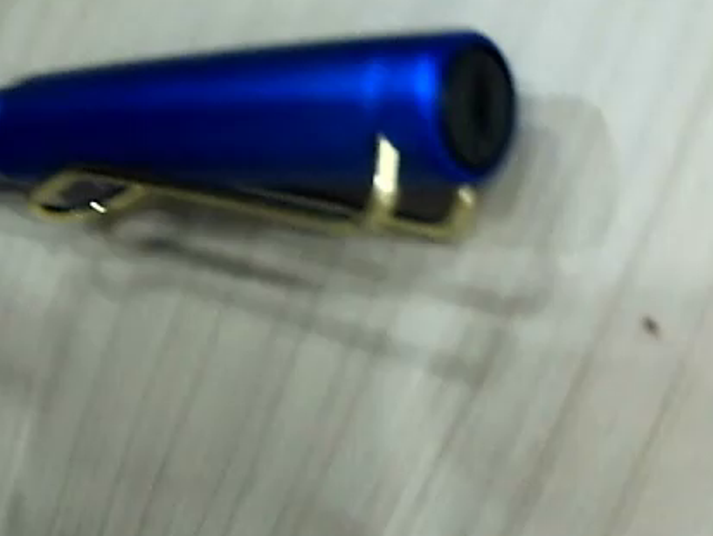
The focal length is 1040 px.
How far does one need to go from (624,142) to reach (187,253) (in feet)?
0.152

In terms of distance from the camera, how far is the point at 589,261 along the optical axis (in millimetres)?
73

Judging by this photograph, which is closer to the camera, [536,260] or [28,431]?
[536,260]

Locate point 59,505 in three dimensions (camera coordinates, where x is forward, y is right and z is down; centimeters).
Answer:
(11.0, -3.4, 2.7)

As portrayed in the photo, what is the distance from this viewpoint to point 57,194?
10.9 cm

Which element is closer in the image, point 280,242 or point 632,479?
point 632,479

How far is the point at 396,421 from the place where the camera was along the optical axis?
0.082 metres

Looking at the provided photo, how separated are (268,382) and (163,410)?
15mm

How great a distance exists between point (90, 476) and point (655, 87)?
0.071m

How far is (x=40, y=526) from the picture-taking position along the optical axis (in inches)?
4.41

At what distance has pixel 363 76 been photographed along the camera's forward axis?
3.03 inches

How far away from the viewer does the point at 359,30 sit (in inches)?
3.58

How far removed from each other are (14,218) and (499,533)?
0.254 feet

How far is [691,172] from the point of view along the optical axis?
6.9 centimetres

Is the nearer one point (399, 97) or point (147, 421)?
point (399, 97)

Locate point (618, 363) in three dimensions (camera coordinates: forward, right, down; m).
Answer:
(0.071, 0.019, 0.007)

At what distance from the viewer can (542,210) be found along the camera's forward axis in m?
0.076
